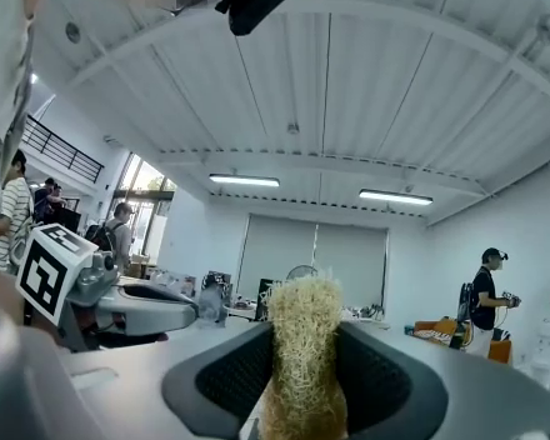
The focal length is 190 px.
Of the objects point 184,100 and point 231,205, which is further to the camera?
point 231,205

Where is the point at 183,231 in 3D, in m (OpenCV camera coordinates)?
(-2.409, 0.292, 4.808)

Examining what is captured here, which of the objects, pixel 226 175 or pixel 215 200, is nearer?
pixel 226 175

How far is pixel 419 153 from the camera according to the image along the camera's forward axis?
1819 millimetres

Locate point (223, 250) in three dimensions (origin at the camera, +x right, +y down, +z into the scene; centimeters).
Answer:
(-123.9, 71.5, 444.4)

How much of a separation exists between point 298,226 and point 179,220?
3.168 meters

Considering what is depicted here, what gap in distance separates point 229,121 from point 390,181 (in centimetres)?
247.5

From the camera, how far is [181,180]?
150.69 inches

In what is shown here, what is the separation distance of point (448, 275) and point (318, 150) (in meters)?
3.282

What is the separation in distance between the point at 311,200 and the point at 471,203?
3067 mm

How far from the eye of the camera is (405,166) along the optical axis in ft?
6.976

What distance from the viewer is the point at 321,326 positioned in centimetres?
8.7

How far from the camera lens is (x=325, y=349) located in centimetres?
8.7

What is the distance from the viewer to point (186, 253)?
461.3 cm

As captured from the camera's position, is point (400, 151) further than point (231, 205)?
No

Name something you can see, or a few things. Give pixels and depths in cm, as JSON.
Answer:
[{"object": "scrubber", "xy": [304, 370], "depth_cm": 8.4}]

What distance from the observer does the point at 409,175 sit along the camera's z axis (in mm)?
2093

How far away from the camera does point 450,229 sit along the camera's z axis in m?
2.658
